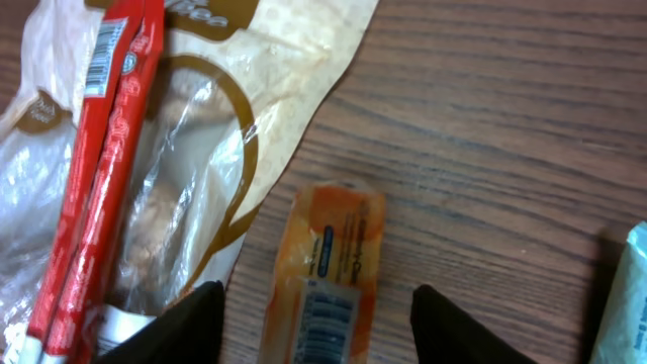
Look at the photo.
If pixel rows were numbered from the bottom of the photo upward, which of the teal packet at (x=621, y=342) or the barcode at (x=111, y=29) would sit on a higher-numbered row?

the barcode

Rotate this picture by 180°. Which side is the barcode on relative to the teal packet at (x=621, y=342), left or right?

right

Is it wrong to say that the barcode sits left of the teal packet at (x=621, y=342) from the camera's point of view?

no

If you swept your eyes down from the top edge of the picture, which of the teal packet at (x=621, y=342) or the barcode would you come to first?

the barcode

